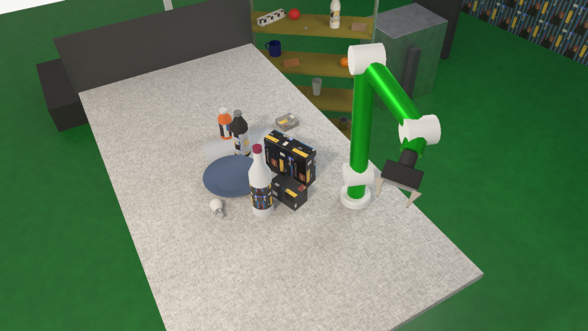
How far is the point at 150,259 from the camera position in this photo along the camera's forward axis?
4.789 ft

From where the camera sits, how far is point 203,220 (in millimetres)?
1572

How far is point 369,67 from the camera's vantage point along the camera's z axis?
124.7 cm

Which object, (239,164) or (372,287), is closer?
(372,287)

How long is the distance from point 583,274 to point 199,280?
2.162 meters

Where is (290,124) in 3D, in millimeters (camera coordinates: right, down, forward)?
(-15, -176, 1907)

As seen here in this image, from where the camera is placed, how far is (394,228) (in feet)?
5.034

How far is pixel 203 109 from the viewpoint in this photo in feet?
6.701

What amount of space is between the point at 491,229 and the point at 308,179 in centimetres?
155.3

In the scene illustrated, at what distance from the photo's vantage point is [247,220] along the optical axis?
1.569 meters

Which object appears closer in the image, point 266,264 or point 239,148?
point 266,264

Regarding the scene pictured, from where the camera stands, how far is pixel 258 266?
143.4 cm

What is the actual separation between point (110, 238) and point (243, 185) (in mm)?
1386

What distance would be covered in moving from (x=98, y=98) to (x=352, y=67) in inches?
54.56

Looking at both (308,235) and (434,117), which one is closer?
(434,117)

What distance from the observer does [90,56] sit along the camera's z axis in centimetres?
208.1

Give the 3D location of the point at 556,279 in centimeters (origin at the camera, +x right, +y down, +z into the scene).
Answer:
(142.5, 61.9, 241.7)
